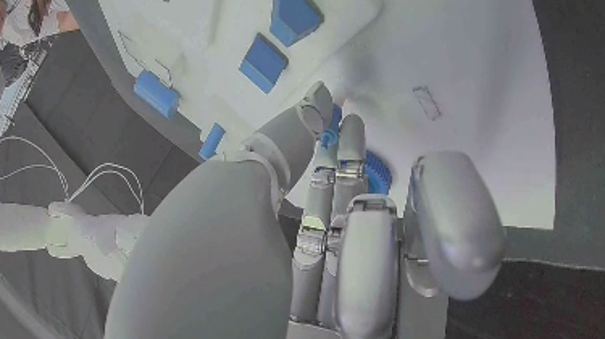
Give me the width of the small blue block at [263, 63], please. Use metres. 0.020 m.
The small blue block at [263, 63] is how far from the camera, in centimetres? 11.2 cm.
